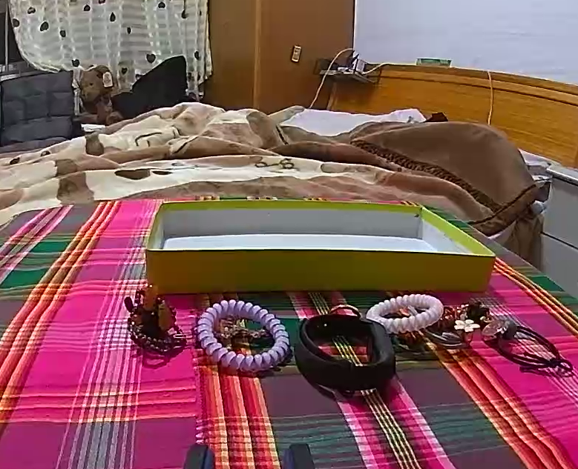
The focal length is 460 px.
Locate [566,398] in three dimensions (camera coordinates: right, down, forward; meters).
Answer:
(0.172, 0.089, 0.228)

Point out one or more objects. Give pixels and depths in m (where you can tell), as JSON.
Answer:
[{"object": "yellow box", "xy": [318, 267], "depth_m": 0.337}, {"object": "brown bead bracelet", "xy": [155, 326]}, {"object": "purple coil band", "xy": [244, 335]}, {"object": "black band", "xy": [346, 352]}, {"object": "white coil band", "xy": [405, 313]}, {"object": "bright plaid cloth", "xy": [81, 415], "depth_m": 0.190}]

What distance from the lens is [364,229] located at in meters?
0.496

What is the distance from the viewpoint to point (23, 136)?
2252mm

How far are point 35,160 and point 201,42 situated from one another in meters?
1.754

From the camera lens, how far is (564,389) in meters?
0.238

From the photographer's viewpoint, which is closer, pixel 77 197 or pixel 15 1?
pixel 77 197

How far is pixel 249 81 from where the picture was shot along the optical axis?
2265mm

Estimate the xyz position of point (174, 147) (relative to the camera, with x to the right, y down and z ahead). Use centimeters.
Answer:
(-32.5, -26.5, 129.2)

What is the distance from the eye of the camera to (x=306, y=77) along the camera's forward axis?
7.553 feet

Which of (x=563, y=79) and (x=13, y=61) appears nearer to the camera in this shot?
(x=563, y=79)

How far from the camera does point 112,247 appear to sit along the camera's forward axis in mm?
416

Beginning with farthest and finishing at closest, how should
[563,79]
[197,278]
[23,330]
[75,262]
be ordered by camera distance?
[563,79], [75,262], [197,278], [23,330]

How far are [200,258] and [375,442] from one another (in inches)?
7.09

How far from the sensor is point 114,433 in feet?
0.594

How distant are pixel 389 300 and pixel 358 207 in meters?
0.195

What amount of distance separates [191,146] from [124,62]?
5.583 feet

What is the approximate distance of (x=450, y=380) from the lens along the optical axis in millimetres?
242
